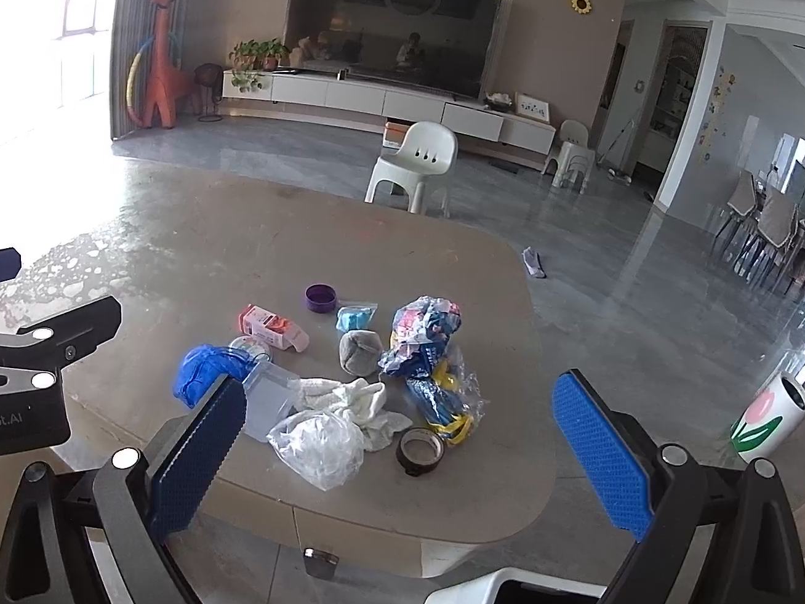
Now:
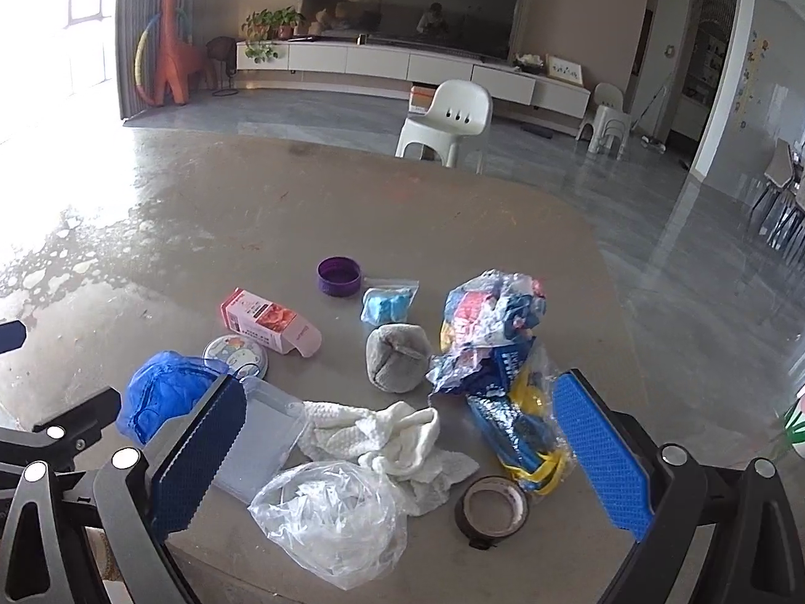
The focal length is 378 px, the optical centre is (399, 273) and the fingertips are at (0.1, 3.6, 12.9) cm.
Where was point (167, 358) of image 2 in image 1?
[208, 347]
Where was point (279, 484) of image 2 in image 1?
[285, 424]
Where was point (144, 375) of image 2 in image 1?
[196, 357]
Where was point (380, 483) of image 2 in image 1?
[347, 423]
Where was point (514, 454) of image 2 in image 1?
[434, 414]
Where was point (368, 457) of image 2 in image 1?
[340, 410]
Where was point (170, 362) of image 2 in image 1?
[213, 349]
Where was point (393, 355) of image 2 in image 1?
[357, 350]
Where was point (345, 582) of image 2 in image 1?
[325, 483]
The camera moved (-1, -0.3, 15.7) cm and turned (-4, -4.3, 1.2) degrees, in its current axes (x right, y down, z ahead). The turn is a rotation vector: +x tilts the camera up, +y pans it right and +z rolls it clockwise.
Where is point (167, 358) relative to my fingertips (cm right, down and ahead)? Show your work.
In image 1: (208, 347)
Lens distortion: too large to triangulate
Estimated depth: about 21.5 cm
Right of the camera: about -15.6 cm
Down from the camera: about 5.7 cm
Offset = (right, down, depth) - fingertips = (-15.6, 5.7, 21.5) - (0.1, 3.6, 12.9) = (-15.7, 2.1, 8.6) cm
Is that point where the fingertips would close? no
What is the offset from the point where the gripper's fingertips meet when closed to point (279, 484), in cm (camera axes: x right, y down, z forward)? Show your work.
In image 1: (285, 424)
Lens distortion: too large to triangulate
Estimated depth: about 19.2 cm
Right of the camera: about -7.2 cm
Down from the camera: about 12.6 cm
Offset = (right, down, depth) - fingertips = (-7.2, 12.6, 19.2) - (0.1, 3.6, 12.9) = (-7.3, 9.0, 6.3) cm
Is that point where the fingertips would close? no
